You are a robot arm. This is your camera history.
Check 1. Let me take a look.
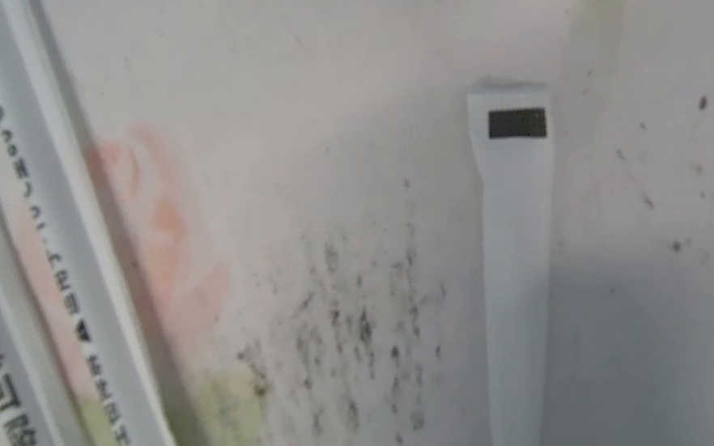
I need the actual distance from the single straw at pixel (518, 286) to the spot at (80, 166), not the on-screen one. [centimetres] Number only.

8.9

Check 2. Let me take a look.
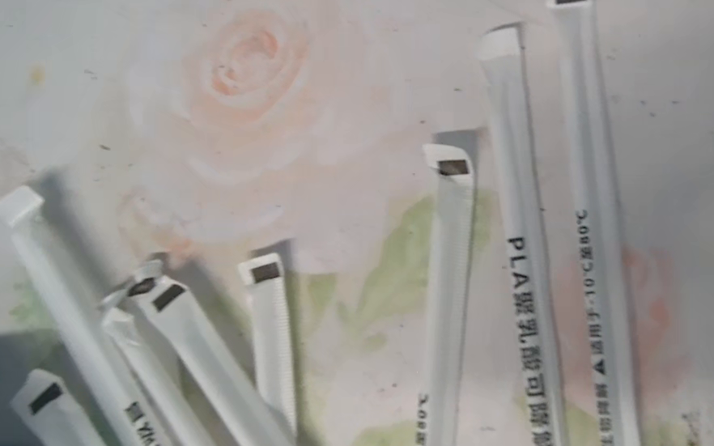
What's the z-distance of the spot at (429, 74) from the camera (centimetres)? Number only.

19.3

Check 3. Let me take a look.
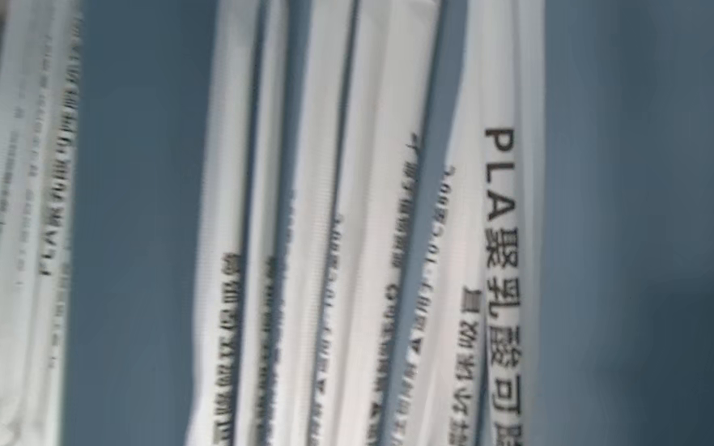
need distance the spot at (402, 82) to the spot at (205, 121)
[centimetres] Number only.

6.6

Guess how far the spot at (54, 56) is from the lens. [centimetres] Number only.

23.5

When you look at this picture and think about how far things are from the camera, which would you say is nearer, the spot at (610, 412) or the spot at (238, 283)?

spot at (610, 412)

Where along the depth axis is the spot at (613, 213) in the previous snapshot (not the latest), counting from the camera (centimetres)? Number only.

16.1

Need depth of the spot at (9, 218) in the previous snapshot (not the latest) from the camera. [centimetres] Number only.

24.6

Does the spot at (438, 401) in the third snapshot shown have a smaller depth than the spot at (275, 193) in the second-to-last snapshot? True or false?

True

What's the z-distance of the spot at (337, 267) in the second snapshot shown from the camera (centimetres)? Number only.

19.7

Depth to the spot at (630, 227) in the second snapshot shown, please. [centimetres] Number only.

15.9

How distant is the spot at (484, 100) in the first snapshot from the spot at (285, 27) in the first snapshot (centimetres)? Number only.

4.1

